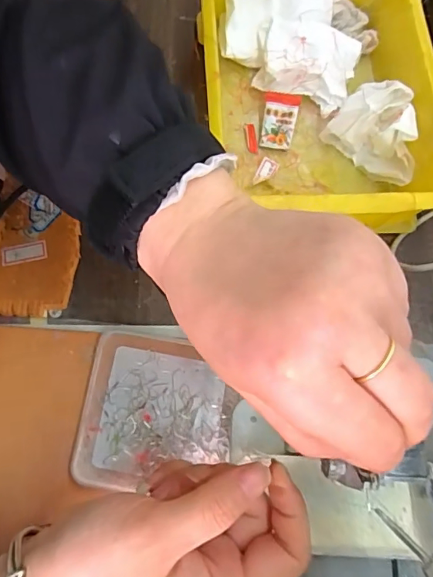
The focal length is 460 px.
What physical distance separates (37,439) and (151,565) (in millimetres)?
159

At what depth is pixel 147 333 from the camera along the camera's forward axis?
1.159ft

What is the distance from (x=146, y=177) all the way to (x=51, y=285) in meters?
0.183

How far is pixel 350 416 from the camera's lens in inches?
6.35

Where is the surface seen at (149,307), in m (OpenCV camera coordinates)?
(-0.055, 0.013, 0.361)

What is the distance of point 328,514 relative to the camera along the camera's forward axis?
316 millimetres

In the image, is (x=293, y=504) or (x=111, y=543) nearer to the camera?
(x=111, y=543)

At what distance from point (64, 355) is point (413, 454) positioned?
231mm

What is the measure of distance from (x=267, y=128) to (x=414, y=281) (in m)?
0.175

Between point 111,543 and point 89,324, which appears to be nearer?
point 111,543

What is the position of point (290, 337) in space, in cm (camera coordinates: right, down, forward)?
(2.3, 1.5, 15.6)

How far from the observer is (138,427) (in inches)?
13.26

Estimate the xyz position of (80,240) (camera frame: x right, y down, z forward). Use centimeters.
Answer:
(-11.3, -4.1, 36.7)

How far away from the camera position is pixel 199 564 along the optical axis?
0.219 metres

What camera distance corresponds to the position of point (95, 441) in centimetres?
33.0

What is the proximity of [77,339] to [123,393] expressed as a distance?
0.172 ft

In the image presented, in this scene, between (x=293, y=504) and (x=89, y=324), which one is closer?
(x=293, y=504)

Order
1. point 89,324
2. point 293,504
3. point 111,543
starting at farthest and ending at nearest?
point 89,324, point 293,504, point 111,543

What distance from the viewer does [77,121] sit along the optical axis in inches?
7.66

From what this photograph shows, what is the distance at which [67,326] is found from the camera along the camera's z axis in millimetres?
350

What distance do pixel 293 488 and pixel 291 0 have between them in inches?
15.52

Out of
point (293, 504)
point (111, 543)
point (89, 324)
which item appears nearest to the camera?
point (111, 543)

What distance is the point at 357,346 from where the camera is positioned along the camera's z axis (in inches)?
6.26
